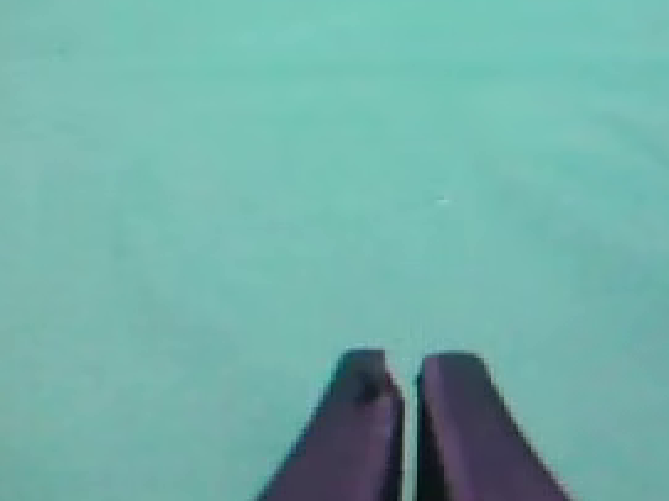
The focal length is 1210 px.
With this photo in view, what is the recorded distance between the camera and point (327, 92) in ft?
1.290

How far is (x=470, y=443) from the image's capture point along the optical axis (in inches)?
3.81

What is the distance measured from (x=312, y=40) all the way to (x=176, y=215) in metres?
0.090

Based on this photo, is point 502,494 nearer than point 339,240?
Yes

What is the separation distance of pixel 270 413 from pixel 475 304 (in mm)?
60

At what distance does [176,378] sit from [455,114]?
0.123 meters

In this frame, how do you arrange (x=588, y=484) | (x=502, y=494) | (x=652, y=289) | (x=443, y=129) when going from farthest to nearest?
(x=443, y=129) > (x=652, y=289) > (x=588, y=484) > (x=502, y=494)

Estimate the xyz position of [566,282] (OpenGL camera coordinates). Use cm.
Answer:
(6.2, -0.9, -32.4)

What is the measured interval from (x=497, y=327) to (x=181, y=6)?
0.191m

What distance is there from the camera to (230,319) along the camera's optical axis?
32.9 cm

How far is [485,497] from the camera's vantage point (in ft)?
0.292

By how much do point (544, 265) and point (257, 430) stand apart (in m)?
0.088

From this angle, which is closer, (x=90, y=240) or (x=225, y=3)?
(x=90, y=240)

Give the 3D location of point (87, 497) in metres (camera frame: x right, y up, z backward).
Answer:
(-0.056, -0.056, -0.296)

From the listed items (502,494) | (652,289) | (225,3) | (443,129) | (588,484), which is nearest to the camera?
(502,494)

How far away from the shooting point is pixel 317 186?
0.361m

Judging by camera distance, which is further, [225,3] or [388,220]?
[225,3]

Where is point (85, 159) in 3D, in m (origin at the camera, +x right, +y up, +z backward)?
(-0.077, 0.029, -0.383)

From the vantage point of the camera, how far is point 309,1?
1.415 ft

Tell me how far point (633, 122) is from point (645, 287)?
6.8 centimetres

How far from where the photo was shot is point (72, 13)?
44.3cm

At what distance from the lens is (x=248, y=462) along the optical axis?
0.973ft

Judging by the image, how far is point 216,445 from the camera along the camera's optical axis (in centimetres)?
30.2
